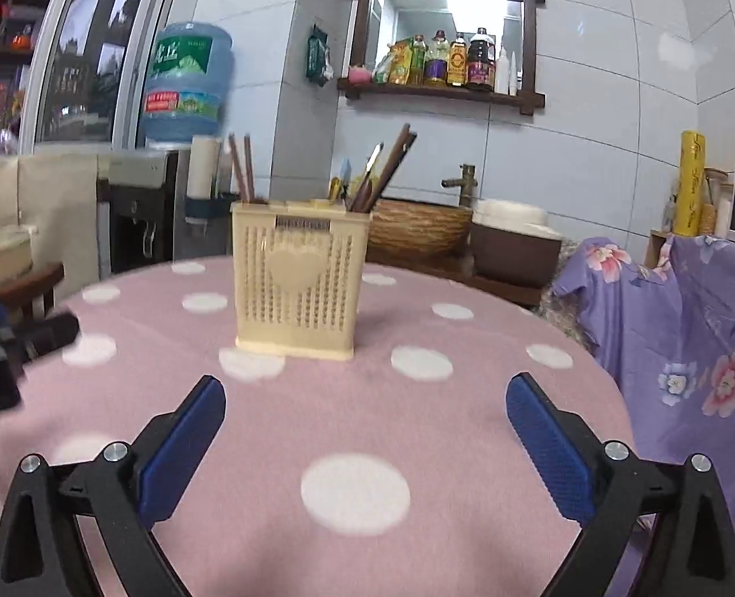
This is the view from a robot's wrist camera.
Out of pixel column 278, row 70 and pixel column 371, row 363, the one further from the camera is pixel column 278, row 70.
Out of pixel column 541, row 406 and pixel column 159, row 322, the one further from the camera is pixel column 159, row 322.
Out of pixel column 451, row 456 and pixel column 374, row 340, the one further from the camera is pixel column 374, row 340.
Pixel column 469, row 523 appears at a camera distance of 18.5 cm.
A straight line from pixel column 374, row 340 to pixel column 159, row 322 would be 27.6 cm long.
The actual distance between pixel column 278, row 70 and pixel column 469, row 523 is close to 113.2 cm.
